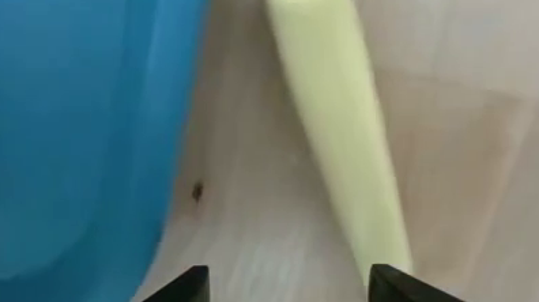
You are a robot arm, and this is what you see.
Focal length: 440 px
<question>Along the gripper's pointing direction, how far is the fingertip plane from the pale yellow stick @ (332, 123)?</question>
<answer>Roughly 1.5 cm ahead of the tips.</answer>
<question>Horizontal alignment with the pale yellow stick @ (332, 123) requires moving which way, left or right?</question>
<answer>Right.</answer>
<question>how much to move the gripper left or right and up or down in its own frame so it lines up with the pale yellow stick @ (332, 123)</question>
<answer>Go 1.1 cm right and 3.7 cm up.</answer>
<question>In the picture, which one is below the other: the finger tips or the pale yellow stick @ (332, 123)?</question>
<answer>The finger tips appear below the pale yellow stick @ (332, 123) in the picture.</answer>
